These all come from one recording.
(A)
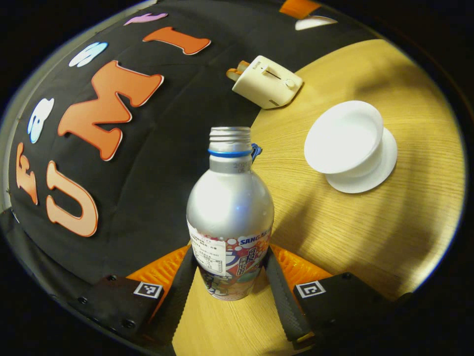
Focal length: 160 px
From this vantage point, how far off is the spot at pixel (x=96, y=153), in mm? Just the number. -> 372
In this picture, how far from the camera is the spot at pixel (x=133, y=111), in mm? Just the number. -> 401
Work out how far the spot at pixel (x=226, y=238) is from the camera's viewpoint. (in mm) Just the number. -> 86
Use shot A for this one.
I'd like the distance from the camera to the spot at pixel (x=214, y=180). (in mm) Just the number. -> 93
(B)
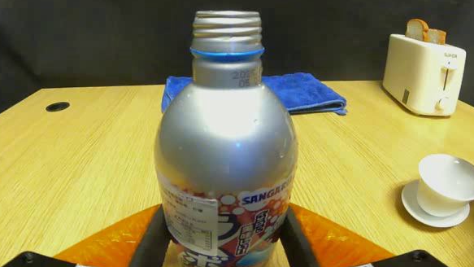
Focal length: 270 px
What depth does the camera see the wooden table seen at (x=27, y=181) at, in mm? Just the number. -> 236
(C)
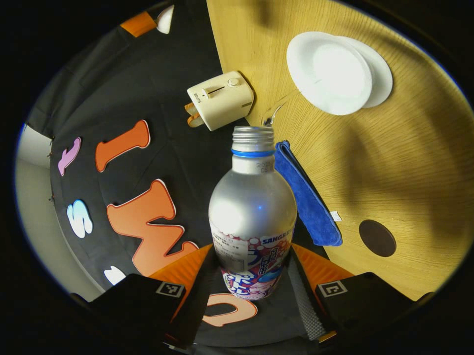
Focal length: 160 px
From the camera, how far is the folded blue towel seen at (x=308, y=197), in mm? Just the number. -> 359
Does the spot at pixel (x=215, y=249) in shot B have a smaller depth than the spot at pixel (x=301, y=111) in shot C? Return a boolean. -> true
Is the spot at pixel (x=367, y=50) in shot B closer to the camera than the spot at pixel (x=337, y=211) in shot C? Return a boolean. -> false
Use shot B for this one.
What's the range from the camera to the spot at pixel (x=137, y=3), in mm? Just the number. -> 445
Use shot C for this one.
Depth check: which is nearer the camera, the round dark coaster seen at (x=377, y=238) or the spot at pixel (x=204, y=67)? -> round dark coaster seen at (x=377, y=238)
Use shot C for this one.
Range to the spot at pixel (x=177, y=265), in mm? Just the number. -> 96
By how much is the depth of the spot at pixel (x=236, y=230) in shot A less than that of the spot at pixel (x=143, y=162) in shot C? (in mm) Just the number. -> 451
